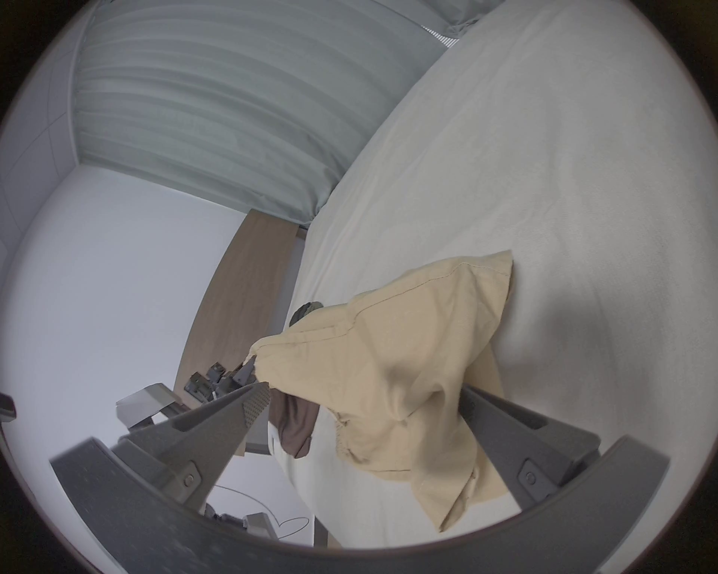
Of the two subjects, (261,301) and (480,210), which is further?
(261,301)

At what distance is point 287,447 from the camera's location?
1.321 feet

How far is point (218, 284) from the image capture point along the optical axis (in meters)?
0.955

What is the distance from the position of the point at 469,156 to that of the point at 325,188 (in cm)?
110.0

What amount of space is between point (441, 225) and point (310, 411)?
0.499 meters

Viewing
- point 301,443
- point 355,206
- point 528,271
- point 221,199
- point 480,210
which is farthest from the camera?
point 221,199

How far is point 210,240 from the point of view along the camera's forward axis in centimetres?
109.5

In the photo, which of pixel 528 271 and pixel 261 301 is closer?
pixel 528 271

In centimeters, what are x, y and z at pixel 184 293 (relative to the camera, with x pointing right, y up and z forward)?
(-100.0, -3.5, 88.2)

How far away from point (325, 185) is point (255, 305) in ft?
2.787

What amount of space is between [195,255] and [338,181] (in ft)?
3.379

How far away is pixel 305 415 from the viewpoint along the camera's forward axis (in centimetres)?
43.4

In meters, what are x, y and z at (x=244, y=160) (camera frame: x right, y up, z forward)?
(-0.718, 0.800, 0.975)

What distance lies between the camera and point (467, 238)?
0.212 m

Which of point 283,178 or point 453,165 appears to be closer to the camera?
point 453,165

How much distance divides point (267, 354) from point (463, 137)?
0.516 m

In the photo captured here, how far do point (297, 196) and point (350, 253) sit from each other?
0.962 metres

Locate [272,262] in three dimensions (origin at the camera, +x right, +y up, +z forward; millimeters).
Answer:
(-556, 159, 1191)

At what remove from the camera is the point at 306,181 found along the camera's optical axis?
3.751 feet

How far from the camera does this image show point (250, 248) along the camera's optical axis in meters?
1.149

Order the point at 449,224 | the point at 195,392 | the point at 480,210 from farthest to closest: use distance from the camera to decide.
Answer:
1. the point at 195,392
2. the point at 449,224
3. the point at 480,210

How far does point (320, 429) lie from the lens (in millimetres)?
379

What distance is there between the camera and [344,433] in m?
0.279
